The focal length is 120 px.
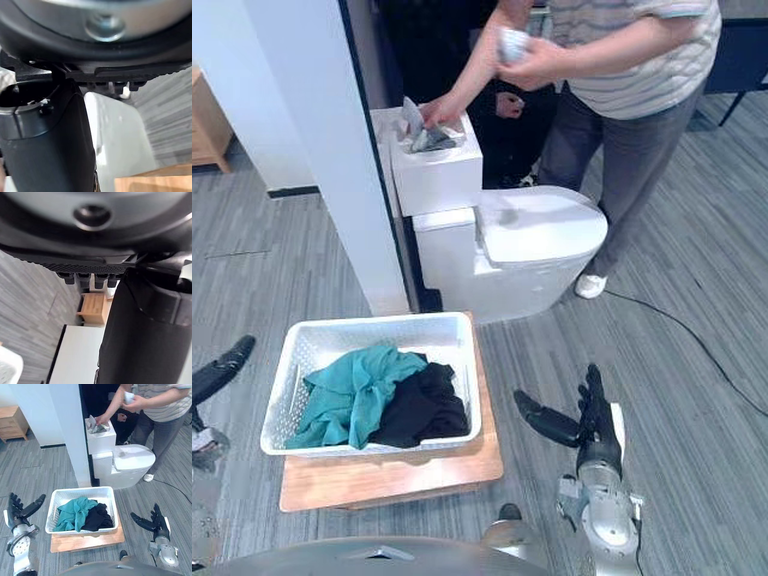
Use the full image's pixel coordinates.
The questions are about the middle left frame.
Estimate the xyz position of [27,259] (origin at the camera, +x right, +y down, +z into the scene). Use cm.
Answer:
(-3.6, -1.5, 6.4)

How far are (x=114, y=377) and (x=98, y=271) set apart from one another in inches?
2.47

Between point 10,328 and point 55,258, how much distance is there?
38.75 inches

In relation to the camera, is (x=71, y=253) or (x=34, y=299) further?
(x=34, y=299)

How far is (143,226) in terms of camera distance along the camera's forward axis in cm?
4.6

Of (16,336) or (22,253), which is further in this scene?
(16,336)

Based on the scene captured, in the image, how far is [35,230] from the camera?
4.8cm

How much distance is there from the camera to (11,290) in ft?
2.677

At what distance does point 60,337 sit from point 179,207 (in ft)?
5.249

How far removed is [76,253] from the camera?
56mm

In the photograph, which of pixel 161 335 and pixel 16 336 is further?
pixel 16 336

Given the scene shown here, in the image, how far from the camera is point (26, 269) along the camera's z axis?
940 mm

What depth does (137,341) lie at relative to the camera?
0.050m

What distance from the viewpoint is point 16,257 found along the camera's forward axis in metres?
0.063

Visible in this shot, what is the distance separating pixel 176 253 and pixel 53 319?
1388 millimetres

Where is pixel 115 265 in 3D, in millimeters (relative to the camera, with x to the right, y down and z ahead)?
(11, -13, 69)

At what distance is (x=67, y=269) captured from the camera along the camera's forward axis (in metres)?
0.083
